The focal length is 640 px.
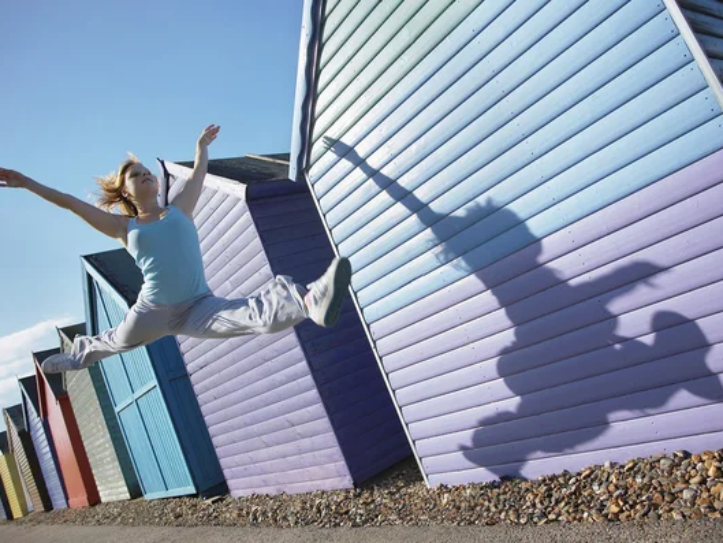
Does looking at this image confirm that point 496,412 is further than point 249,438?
No

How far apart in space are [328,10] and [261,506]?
21.6 feet

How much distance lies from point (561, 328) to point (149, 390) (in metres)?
9.61

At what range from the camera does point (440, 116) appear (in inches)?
223

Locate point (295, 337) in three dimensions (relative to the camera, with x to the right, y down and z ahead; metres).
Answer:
(-0.87, 0.87, 8.44)

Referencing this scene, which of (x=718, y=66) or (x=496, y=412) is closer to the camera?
(x=718, y=66)

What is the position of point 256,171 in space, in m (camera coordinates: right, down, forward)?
(-1.56, -1.48, 9.46)

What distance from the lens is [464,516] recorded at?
5.53m

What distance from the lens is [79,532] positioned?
47.2ft

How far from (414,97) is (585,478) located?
3566 mm

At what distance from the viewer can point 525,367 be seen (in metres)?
5.45

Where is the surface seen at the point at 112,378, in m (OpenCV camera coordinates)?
(-5.69, 2.44, 14.58)

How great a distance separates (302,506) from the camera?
8.11 metres

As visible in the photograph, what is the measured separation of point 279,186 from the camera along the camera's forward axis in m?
8.62

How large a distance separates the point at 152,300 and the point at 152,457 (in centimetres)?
980

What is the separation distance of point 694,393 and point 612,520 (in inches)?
41.1

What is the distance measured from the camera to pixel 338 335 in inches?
348

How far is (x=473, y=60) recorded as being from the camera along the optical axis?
5316 mm

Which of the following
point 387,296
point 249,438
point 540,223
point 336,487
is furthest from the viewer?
point 249,438

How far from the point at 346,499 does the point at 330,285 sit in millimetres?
4511

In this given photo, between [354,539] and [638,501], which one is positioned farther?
[354,539]

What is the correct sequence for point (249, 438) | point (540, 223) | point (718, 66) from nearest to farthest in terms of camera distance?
point (718, 66)
point (540, 223)
point (249, 438)

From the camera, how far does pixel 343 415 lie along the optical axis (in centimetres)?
841
